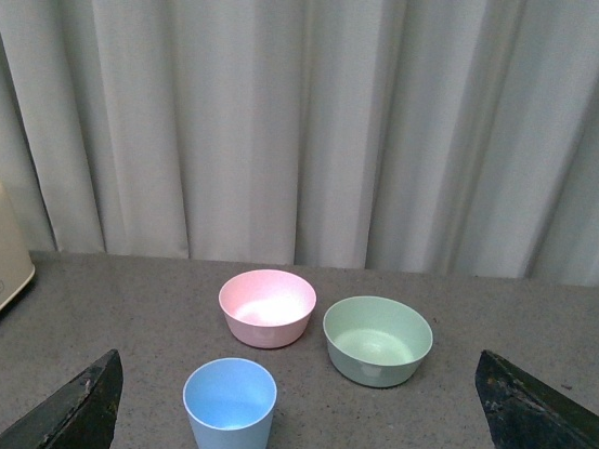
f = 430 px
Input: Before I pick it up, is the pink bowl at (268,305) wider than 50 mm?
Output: yep
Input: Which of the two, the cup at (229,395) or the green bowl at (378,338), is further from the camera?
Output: the green bowl
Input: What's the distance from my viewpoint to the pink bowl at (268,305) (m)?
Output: roughly 0.585 m
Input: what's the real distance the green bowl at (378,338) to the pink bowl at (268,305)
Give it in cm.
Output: roughly 15.0 cm
